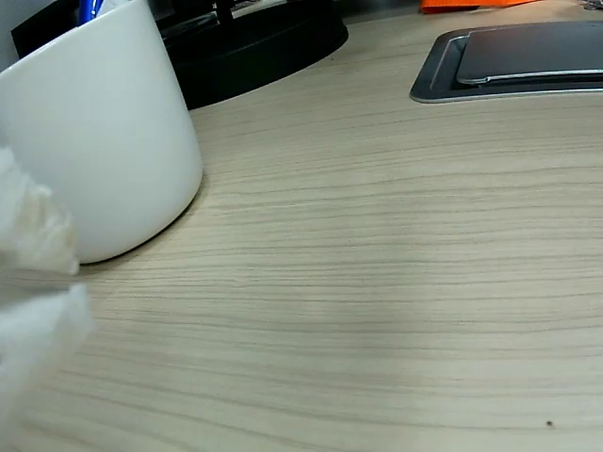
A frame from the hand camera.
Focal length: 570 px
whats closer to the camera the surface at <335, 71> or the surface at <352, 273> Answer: I'd say the surface at <352, 273>.
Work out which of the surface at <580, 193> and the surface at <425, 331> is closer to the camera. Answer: Should be the surface at <425, 331>.
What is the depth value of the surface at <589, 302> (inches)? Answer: 4.5 inches.
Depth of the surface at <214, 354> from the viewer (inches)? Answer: Roughly 5.5 inches.
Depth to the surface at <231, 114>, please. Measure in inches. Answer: I'd say 11.9 inches.
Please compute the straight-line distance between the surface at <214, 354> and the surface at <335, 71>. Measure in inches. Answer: It's about 8.5 inches.
